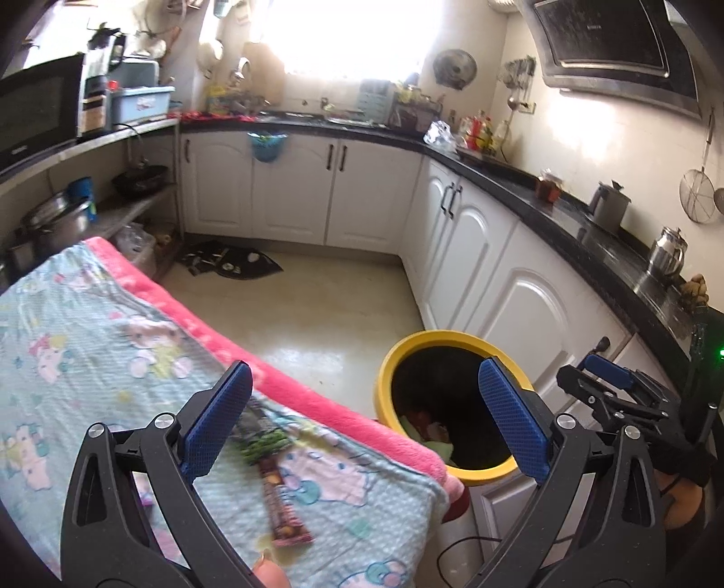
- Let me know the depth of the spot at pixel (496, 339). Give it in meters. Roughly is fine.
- Around 0.62 m.
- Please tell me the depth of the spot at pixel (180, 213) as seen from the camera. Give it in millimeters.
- Around 1274 mm.
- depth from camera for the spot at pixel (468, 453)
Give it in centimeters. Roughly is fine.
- Around 46 cm.
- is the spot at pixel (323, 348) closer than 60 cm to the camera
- No.
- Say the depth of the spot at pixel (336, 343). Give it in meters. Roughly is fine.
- Around 1.11 m.
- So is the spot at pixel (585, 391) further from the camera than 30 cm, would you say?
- No.
